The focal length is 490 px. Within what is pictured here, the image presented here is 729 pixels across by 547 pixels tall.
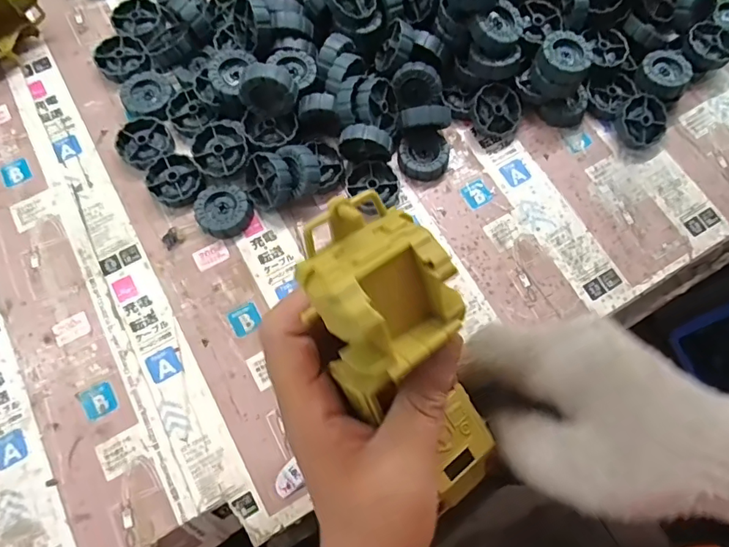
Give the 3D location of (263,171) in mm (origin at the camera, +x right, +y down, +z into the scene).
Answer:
(-71, -73, 354)

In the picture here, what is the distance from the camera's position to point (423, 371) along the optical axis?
0.676ft

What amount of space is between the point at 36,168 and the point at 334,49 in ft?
0.798

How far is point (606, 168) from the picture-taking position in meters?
0.363

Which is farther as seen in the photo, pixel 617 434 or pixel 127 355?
pixel 127 355

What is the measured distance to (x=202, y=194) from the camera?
1.188 feet

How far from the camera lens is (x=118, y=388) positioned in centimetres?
33.5

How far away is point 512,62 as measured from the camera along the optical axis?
1.160 feet

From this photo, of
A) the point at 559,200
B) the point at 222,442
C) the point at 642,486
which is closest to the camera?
the point at 642,486

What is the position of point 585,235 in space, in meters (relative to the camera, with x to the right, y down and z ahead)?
(0.165, -0.028, 0.348)

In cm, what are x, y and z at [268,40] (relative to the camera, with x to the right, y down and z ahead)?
(-6.9, -17.2, 36.6)

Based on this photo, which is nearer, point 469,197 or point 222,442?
point 222,442

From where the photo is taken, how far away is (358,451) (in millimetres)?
208

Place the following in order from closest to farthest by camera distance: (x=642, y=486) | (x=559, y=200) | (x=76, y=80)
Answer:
(x=642, y=486), (x=559, y=200), (x=76, y=80)

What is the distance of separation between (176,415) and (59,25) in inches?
13.52

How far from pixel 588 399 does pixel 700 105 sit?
0.310 m

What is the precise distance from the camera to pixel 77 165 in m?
0.389

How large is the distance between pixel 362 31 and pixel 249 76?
10.0 centimetres

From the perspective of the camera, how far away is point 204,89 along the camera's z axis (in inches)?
15.14

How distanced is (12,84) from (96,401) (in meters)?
0.269

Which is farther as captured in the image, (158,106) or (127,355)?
(158,106)

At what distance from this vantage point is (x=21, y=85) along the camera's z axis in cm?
41.4

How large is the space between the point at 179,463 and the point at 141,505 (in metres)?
0.032
